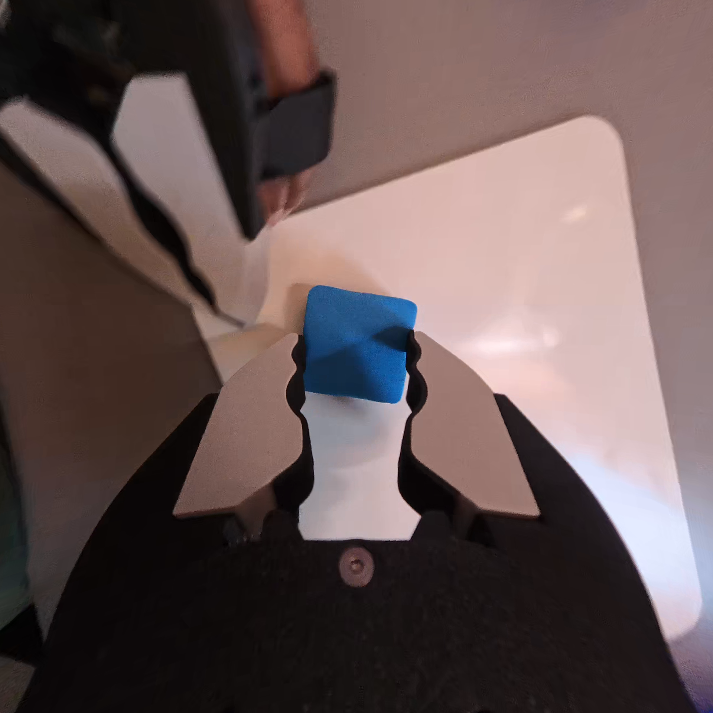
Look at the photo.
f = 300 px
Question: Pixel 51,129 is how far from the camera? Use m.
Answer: around 0.080 m

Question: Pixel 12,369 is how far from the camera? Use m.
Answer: around 0.149 m

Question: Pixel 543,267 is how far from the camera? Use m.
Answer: around 0.159 m

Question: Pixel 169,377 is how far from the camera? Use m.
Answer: around 0.154 m

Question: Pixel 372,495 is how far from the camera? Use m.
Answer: around 0.170 m

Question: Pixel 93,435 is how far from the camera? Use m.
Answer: around 0.156 m

